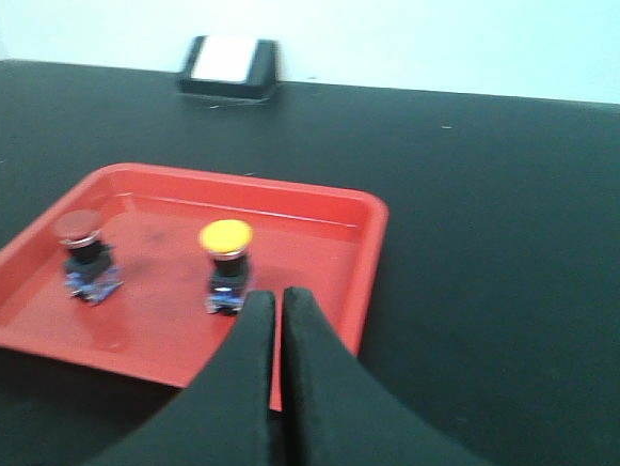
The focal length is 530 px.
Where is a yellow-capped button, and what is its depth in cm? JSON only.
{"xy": [227, 235], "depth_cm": 41.6}
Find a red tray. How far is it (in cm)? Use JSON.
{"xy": [317, 239], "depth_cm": 52.8}
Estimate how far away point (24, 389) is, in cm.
39.5
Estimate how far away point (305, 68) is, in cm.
88.1
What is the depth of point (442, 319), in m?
0.44
